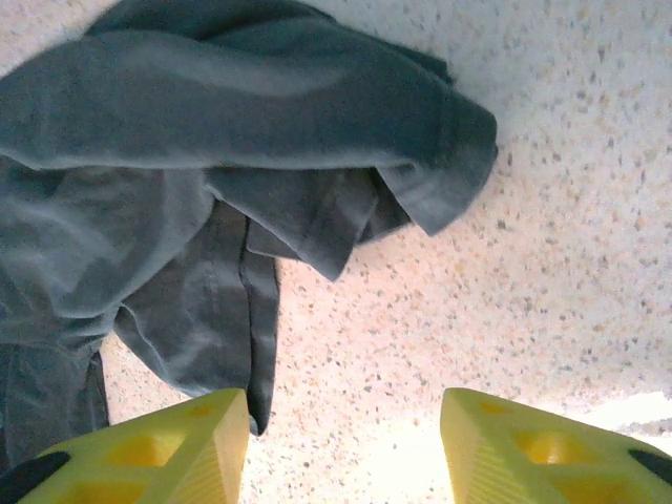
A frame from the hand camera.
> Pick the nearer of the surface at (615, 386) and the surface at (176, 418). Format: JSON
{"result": "surface at (176, 418)"}
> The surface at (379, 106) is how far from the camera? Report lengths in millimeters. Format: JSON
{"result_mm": 142}
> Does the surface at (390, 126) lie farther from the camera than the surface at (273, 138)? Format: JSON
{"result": false}
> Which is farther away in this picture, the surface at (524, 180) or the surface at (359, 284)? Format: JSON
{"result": "surface at (359, 284)"}
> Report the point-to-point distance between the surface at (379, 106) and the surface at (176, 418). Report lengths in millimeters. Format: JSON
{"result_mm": 115}
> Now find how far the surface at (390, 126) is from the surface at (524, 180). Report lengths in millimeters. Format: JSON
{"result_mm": 71}
